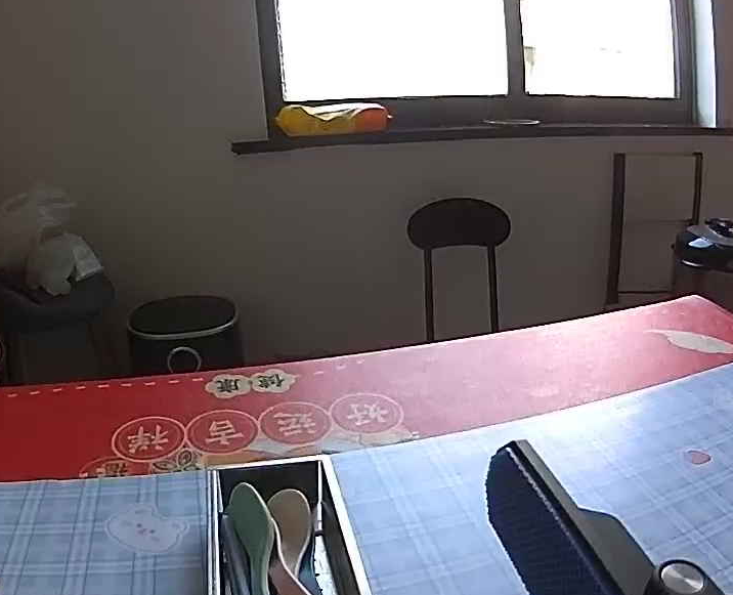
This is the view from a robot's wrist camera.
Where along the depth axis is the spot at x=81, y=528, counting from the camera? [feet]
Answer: 1.4
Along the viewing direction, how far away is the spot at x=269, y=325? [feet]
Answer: 4.8
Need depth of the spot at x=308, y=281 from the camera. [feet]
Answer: 4.8
